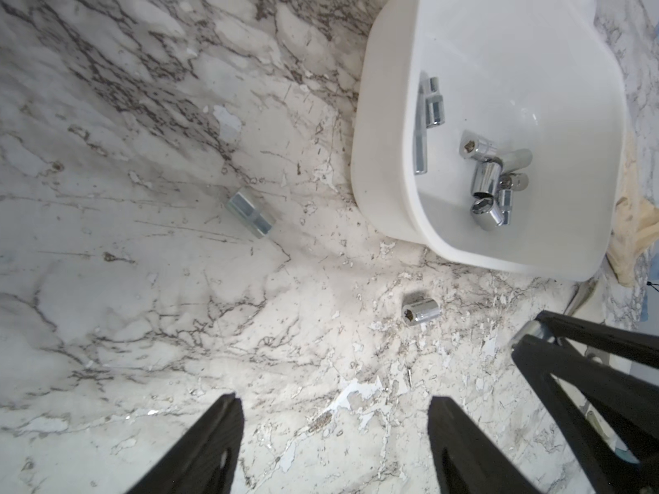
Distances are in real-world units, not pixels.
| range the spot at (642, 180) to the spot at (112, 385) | 727 millimeters. |
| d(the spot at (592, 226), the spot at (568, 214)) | 21 millimeters. |
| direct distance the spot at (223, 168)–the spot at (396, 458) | 241 millimeters. |
